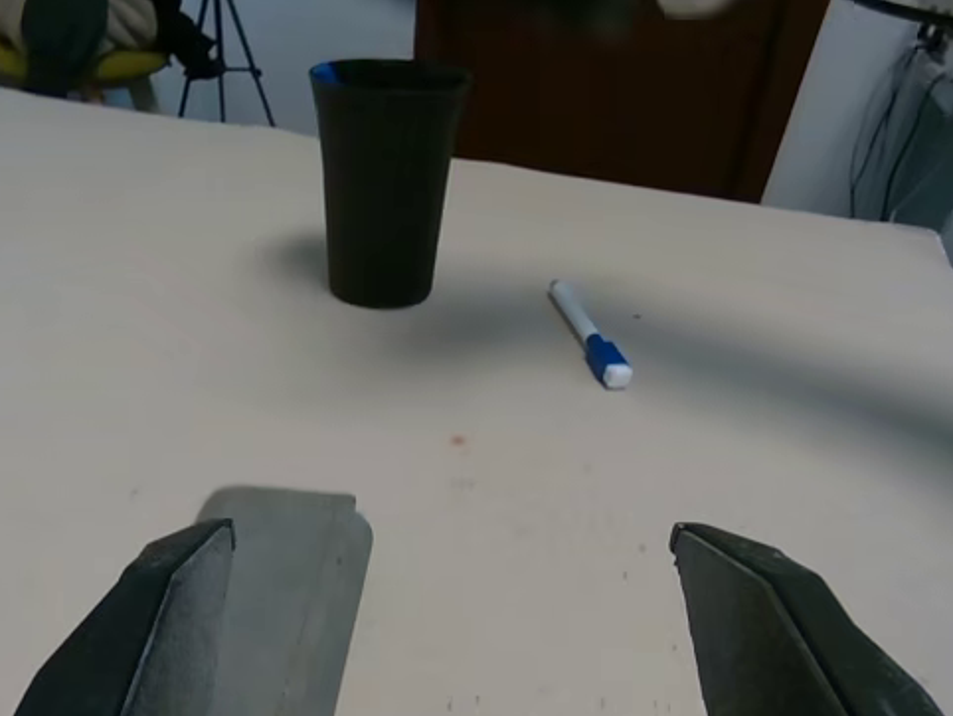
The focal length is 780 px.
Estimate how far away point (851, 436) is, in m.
0.35
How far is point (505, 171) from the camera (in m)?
0.65
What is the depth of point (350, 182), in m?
0.39
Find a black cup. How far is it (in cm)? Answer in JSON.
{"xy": [386, 111], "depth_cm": 36.1}
